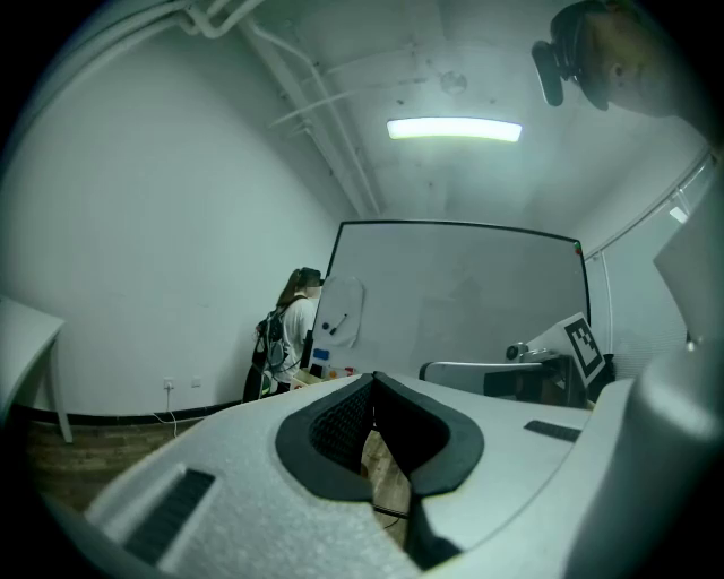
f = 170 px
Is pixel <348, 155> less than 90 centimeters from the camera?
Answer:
No.
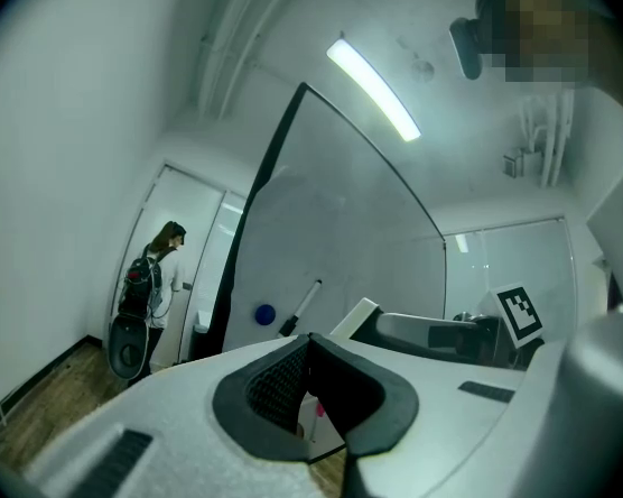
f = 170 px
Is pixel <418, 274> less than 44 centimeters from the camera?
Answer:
No.
